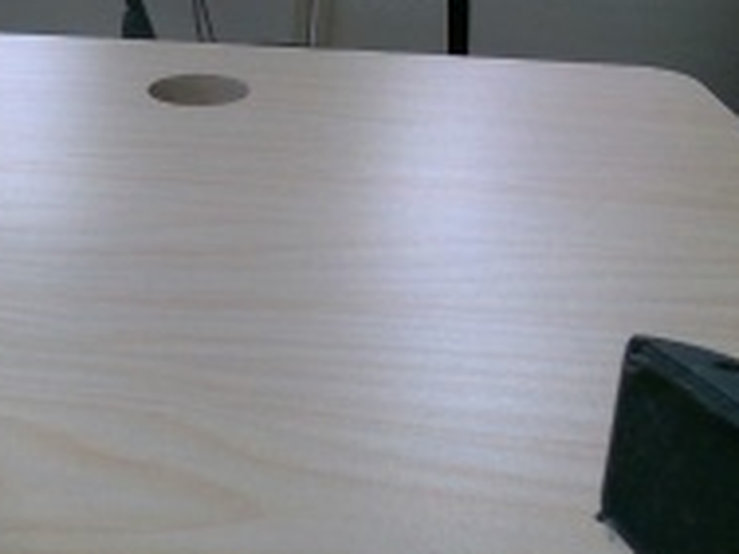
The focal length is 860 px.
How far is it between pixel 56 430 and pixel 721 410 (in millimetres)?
151

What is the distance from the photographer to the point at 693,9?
4.937 ft

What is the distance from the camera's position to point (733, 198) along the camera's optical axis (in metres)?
0.34

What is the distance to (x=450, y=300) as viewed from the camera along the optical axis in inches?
10.26

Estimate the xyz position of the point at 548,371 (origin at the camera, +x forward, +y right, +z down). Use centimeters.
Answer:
(23.4, 4.5, 2.5)

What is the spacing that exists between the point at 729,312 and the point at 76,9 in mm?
1457

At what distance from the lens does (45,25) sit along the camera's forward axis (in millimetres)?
1502

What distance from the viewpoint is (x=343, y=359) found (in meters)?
0.23

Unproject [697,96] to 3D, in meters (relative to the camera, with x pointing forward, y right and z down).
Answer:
(0.456, 0.155, -0.086)

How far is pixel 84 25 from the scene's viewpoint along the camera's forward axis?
1.50 m

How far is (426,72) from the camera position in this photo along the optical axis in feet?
1.50

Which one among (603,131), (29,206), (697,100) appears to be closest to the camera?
(29,206)

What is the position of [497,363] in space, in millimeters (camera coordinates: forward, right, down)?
(235, 32, 23)

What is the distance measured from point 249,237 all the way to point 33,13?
1414 millimetres

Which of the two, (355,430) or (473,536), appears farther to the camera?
(355,430)

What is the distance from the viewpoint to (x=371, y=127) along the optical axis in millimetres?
384

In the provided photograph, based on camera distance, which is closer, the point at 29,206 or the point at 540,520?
the point at 540,520

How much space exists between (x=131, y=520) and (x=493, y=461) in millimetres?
83

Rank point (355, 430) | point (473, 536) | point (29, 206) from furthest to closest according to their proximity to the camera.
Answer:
point (29, 206) > point (355, 430) > point (473, 536)

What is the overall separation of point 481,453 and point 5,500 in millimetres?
107

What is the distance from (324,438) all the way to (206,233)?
0.11 m

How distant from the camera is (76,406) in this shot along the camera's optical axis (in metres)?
0.20

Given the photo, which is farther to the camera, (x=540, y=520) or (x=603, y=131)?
(x=603, y=131)
